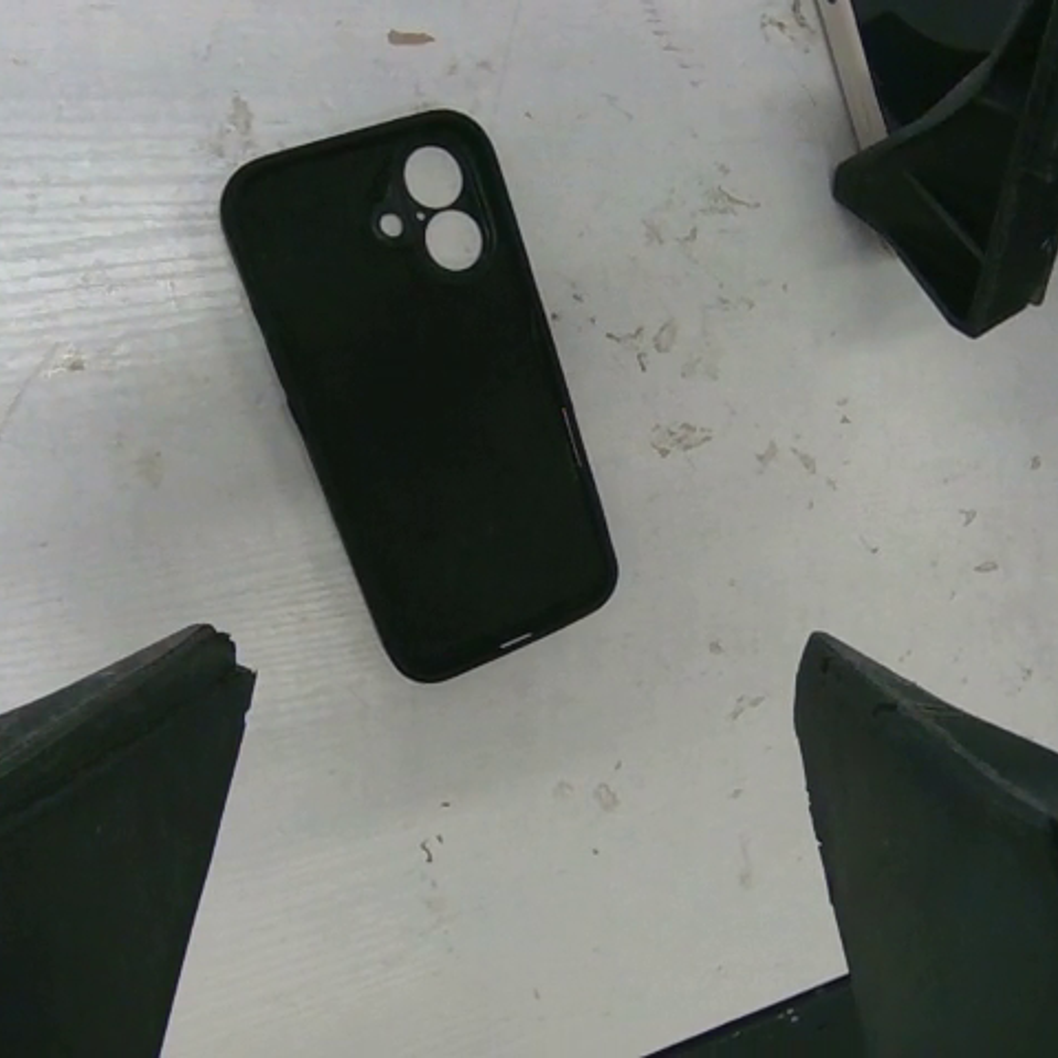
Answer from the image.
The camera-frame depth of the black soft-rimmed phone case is 26.8 centimetres.
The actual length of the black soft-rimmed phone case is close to 15.3 centimetres.
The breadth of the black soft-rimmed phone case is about 7.8 centimetres.
